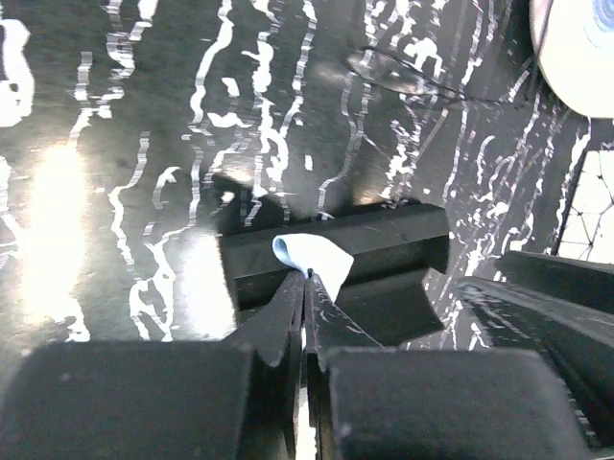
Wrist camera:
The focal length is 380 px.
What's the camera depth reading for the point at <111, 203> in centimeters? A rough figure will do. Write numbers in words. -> Twenty-two centimetres.
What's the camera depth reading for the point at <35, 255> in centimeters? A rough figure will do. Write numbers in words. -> Twenty-one centimetres.
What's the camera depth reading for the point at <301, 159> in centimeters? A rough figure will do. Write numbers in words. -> Twenty-five centimetres.
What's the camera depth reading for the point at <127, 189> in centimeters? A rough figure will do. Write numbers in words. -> Twenty-two centimetres.
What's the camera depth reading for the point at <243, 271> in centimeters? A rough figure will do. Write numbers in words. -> Twenty-three centimetres.
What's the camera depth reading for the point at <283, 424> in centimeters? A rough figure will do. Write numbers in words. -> Six centimetres.
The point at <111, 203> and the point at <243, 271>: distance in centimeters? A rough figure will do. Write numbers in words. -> Nine centimetres.
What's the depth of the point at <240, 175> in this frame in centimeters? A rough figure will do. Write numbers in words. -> Twenty-four centimetres.
